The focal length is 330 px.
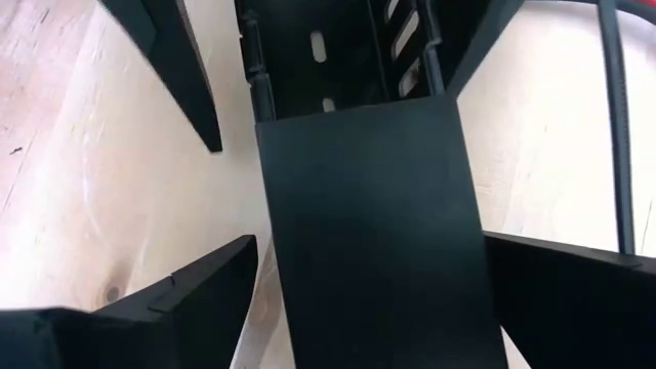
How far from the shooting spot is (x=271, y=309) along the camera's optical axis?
0.13m

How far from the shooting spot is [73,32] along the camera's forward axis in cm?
13.1

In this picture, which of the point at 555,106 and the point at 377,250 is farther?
the point at 555,106

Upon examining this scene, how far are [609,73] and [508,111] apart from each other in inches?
1.95

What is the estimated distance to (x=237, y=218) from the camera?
130 mm

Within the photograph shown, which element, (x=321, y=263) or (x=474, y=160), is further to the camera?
(x=474, y=160)

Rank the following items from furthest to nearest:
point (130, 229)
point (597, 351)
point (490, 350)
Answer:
point (130, 229), point (490, 350), point (597, 351)

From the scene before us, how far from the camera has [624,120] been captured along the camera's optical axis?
0.467 ft

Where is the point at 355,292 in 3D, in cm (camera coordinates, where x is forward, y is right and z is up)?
(8.1, 0.6, -2.6)

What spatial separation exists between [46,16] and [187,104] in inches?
3.75

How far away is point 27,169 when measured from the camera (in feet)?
0.41

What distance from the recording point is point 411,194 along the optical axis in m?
0.08

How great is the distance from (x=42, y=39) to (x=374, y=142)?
0.14 meters

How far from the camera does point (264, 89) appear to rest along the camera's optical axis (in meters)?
0.09

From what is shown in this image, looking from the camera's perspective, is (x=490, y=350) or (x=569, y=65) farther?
(x=569, y=65)

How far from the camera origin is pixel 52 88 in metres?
0.13

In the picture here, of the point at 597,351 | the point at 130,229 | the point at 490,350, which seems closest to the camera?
the point at 597,351

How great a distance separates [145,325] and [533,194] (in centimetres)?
14.4

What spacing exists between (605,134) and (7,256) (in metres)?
0.24

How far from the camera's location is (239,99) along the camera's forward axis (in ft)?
0.44

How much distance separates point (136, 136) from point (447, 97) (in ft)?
0.38

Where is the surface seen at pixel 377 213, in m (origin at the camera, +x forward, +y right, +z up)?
(0.082, 0.012, -0.007)

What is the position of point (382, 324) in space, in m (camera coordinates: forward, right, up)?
(0.081, 0.013, -0.033)
